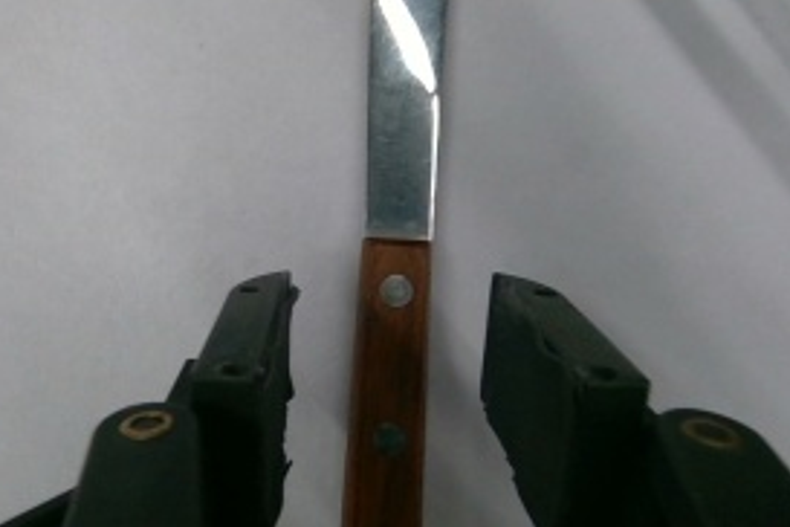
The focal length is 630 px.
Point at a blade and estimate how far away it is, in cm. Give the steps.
Pixel: (400, 50)
Endpoints: (371, 81), (438, 84)
Apparent size = √((438 - 371)² + (84 - 81)²) = 67 px
True size ≈ 1.3 cm
Depth = focal length × true size / apparent size = 630 × 1.3 / 67 = 12.2 cm
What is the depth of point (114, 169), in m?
0.123
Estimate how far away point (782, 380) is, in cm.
12.3
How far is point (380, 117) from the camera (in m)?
0.122
